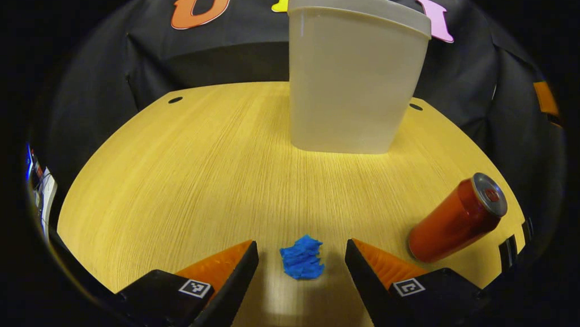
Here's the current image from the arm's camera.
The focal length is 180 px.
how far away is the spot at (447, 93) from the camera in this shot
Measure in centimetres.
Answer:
around 44.9 centimetres
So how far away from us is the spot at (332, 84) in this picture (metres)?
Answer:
around 0.194 metres
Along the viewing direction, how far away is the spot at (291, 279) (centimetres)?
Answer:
around 13.4 centimetres
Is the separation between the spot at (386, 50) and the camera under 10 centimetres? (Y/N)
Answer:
N
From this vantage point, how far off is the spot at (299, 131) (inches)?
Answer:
around 10.0 inches
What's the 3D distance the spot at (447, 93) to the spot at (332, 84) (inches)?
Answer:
around 25.3 inches
